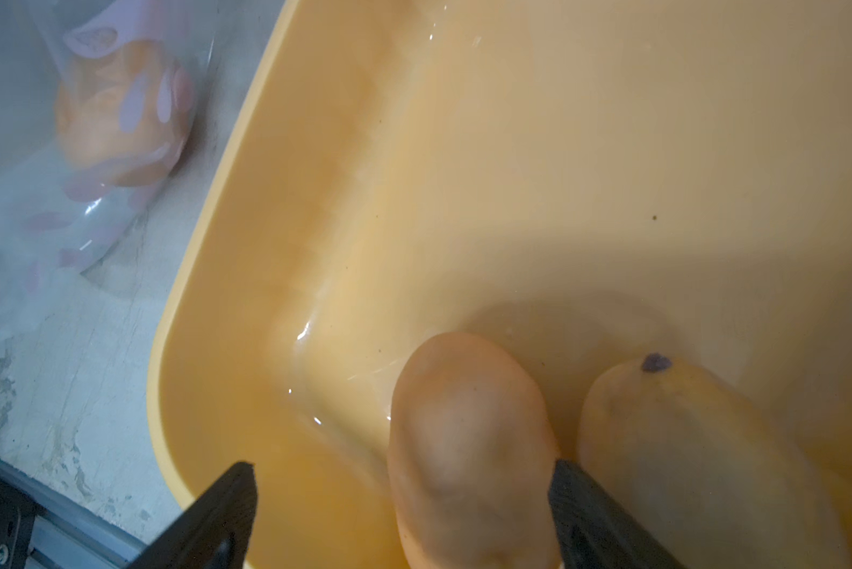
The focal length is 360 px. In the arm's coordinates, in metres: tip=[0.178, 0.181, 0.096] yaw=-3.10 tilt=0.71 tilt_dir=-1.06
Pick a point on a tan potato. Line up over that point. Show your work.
Tan potato: at (471, 451)
Where the gripper would land: (436, 457)
Gap right in the picture: about 0.011 m
Gap up in the picture: about 0.003 m
Picture right, in the arm's axes = (cos(yaw), sin(yaw)) = (cos(-3.10), sin(-3.10)) = (-0.999, -0.042)
Picture up, in the arm's axes = (-sin(yaw), cos(yaw)) = (0.042, -0.999)
Move = gap right * picture right + gap up * picture up = 0.011 * (-0.999, -0.042) + 0.003 * (0.042, -0.999) = (-0.011, -0.003) m
Target = tip + move = (0.178, 0.181) + (-0.011, -0.003) = (0.167, 0.178) m
Distance to move = sqrt((-0.011)^2 + (-0.003)^2) = 0.011 m
Lined up before moving (within 0.02 m)? 0.011 < 0.02, so yes
